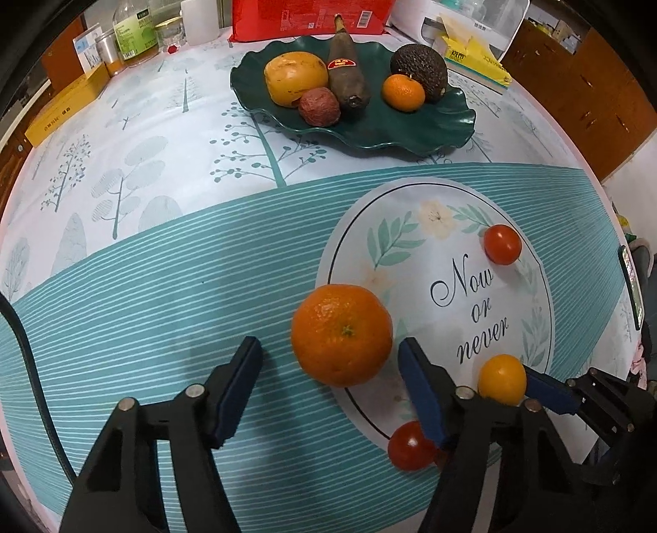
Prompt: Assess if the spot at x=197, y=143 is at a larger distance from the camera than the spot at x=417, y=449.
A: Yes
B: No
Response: A

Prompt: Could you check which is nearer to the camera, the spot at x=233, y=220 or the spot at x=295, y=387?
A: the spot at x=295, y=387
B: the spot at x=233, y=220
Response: A

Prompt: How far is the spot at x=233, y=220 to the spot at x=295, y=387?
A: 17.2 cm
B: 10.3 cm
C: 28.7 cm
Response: B

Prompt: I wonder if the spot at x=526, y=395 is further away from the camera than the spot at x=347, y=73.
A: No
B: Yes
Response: A

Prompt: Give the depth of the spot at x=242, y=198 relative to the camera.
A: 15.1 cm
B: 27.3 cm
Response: A

